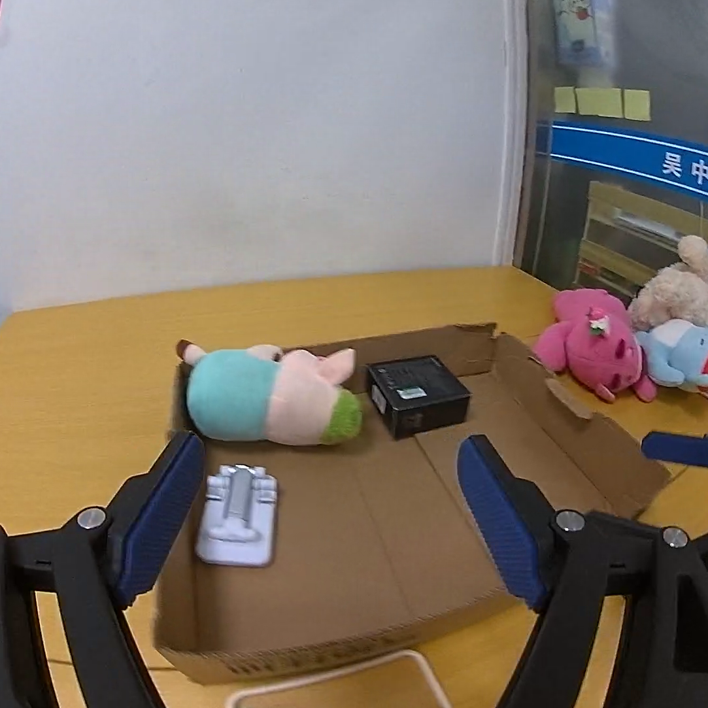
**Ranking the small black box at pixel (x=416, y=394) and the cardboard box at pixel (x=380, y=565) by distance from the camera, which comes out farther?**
The small black box, by depth.

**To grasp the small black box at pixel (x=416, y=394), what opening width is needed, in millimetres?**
My estimate is 110 millimetres.

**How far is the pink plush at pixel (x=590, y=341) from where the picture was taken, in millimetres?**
Depth: 504 millimetres.

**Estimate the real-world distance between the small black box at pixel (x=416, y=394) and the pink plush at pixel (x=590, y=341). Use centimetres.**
Roughly 29.4 centimetres.

